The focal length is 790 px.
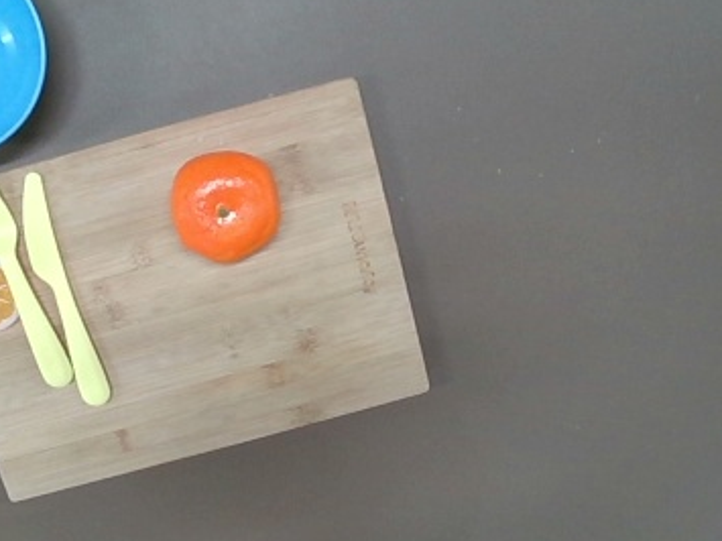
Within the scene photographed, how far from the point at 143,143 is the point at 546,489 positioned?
0.408m

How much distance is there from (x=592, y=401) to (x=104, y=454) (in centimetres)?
37.5

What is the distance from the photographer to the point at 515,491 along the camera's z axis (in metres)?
0.638

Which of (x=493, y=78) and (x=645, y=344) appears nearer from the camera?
(x=493, y=78)

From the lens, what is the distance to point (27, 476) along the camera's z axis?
557mm

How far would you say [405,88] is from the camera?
1.863 feet

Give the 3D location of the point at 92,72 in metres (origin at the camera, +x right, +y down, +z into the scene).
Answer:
(-0.186, -0.138, 0.529)

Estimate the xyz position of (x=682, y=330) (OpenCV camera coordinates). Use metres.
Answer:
(0.243, 0.046, 0.636)

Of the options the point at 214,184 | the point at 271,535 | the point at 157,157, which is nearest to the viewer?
the point at 214,184

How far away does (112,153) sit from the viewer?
0.527m

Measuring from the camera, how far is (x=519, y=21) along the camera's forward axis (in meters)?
0.573

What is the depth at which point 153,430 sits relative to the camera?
0.567m

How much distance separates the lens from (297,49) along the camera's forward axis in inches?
21.67

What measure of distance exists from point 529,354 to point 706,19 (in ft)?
0.890

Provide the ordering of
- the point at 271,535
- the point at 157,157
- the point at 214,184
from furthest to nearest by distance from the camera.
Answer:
the point at 271,535 → the point at 157,157 → the point at 214,184

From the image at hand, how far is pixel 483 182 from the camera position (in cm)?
58.9

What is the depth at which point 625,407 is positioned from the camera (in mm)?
640

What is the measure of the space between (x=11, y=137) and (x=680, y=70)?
480mm

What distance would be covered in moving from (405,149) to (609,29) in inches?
6.55

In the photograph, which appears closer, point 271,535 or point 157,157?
point 157,157

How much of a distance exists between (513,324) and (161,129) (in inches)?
11.70

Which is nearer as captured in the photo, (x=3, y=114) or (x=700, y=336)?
(x=3, y=114)

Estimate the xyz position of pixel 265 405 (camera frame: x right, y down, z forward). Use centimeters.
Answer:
(-7.1, 10.0, 57.8)
